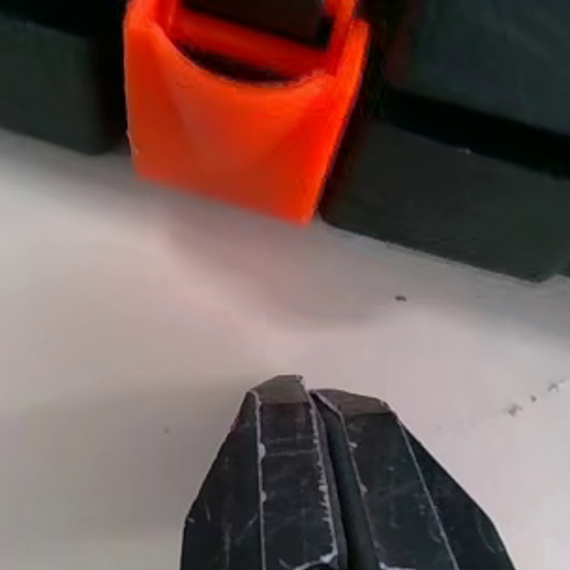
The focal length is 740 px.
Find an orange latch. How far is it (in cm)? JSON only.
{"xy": [239, 107], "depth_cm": 8.5}
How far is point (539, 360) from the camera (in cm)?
11.7
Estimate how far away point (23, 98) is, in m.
0.11
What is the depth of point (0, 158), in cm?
11.2
